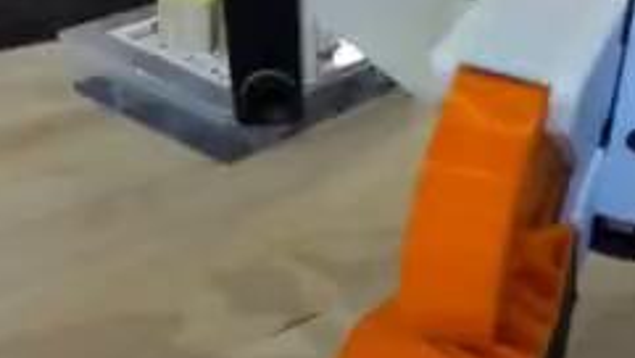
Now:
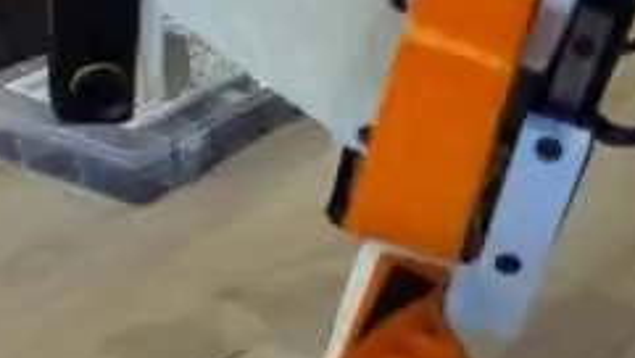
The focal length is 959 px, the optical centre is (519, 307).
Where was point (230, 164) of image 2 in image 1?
[316, 132]
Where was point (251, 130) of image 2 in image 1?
[340, 101]
